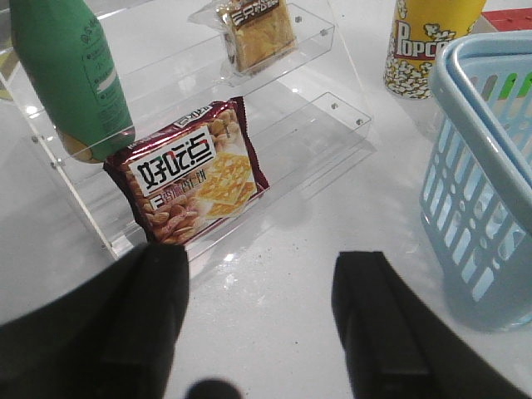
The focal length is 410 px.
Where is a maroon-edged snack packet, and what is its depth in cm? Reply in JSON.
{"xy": [187, 178], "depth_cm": 38.0}
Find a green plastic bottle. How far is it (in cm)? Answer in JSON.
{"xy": [60, 43], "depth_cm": 29.2}
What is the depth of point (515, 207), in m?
0.250
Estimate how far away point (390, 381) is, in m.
0.072
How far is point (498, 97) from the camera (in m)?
0.394
